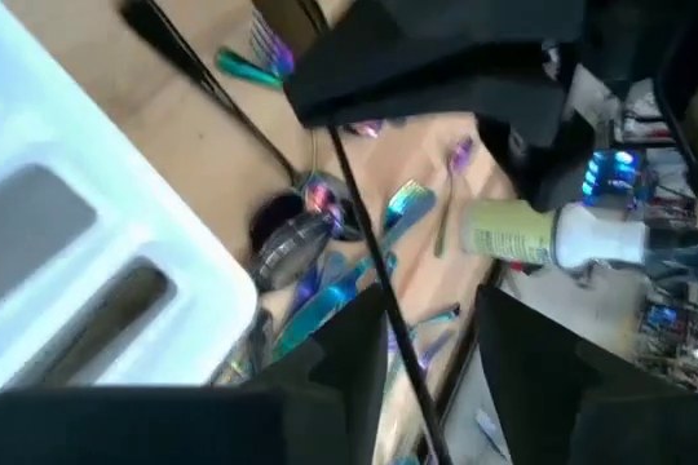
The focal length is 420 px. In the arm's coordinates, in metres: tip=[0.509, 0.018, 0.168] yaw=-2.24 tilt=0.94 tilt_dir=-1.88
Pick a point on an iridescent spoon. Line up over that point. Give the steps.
Iridescent spoon: at (458, 160)
Spot straight below the gripper: (152, 250)
Offset right in the image ≈ 0.321 m
Offset up in the image ≈ 0.071 m
Image right, in the arm's axes = (cos(yaw), sin(yaw)) = (cos(-2.24), sin(-2.24)) = (-0.620, -0.784)
Image up, in the arm's axes = (-sin(yaw), cos(yaw)) = (0.784, -0.620)
Move = offset right × image right + offset up × image up = 0.321 × (-0.620, -0.784) + 0.071 × (0.784, -0.620) = (-0.143, -0.296) m
Goal = tip + move = (0.509, 0.018) + (-0.143, -0.296) = (0.366, -0.278) m
Length of the move = √((-0.143)² + (-0.296)²) = 0.329 m
Lined up before moving (within 0.02 m)? 0.329 ≥ 0.02, so no
